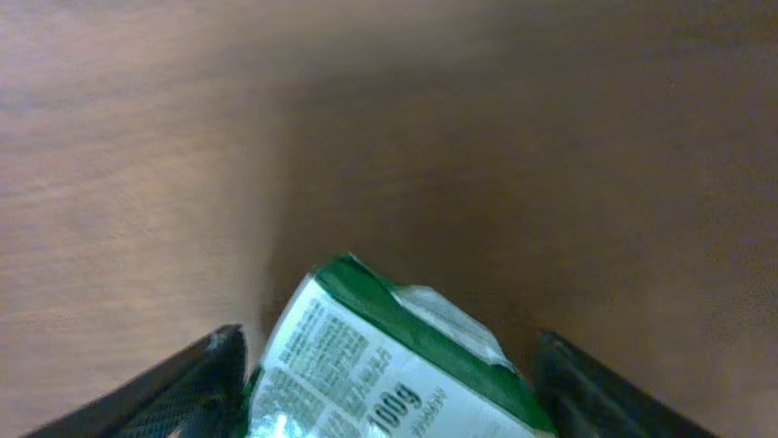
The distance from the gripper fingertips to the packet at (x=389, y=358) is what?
approx. 24mm
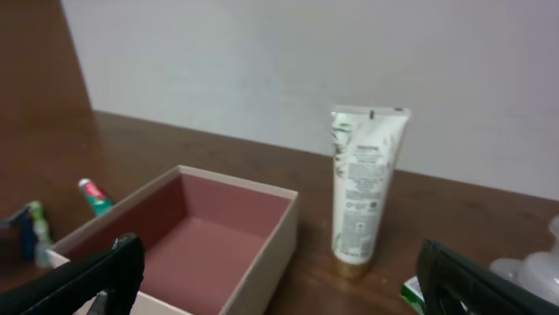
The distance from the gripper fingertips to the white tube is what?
approx. 223mm
